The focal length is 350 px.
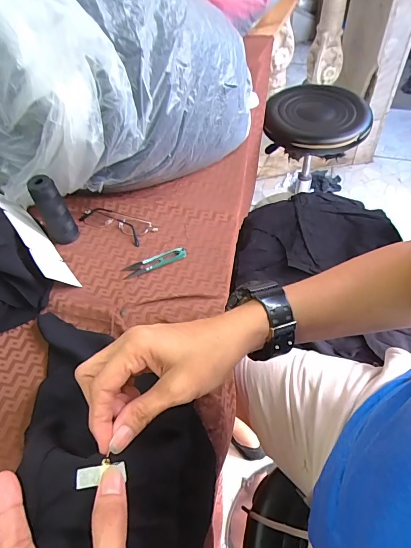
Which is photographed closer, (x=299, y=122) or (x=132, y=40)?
(x=132, y=40)

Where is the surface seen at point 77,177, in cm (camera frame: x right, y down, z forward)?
(-19.3, -14.5, 53.1)

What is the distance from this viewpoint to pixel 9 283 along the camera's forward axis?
0.471 m

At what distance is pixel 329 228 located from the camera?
0.728 meters

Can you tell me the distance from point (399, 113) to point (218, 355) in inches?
77.21

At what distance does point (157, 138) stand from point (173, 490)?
449 mm

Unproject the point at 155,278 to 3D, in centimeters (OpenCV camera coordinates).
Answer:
(-7.6, 0.7, 53.4)

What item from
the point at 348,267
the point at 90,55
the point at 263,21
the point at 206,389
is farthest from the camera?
the point at 263,21

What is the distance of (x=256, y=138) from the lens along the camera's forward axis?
99.3 cm

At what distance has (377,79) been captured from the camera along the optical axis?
1.311m

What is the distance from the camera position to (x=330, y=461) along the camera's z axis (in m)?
0.425

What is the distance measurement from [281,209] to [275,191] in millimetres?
790

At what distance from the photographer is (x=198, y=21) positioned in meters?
0.545

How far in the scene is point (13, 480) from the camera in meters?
0.233

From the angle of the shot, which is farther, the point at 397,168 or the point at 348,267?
the point at 397,168

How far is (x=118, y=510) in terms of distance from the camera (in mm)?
217

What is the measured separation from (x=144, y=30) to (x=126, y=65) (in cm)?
5.2

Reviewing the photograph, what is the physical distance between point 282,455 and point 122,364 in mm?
360

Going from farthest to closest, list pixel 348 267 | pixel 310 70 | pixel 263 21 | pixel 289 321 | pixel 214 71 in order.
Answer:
1. pixel 310 70
2. pixel 263 21
3. pixel 214 71
4. pixel 348 267
5. pixel 289 321

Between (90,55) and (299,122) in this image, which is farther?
(299,122)

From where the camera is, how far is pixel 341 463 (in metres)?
0.387

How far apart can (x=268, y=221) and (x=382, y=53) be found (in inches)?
38.20

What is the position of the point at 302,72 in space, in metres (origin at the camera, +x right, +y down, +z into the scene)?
(0.589, -1.226, 2.149)
